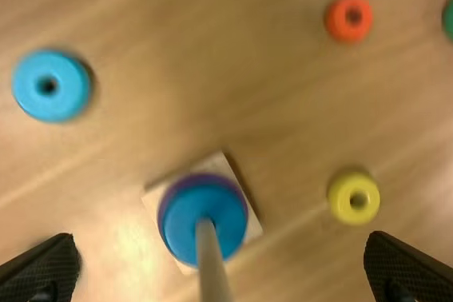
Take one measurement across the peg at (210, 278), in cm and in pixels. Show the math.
Real span ≈ 1.3 cm
Edge pixels: (199, 280), (227, 277)
Span in pixels = √((227 − 199)² + (280 − 277)²) = 28 px
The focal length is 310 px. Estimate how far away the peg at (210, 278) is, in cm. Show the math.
Distance from the camera = focal length × real span / span in pixels = 310 × 1.3 / 28 = 14.4 cm
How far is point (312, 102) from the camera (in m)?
0.31
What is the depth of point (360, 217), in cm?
29.6
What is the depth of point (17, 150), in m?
0.28
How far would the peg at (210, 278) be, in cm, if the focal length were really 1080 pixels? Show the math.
Distance from the camera = focal length × real span / span in pixels = 1080 × 1.3 / 28 = 50.1 cm
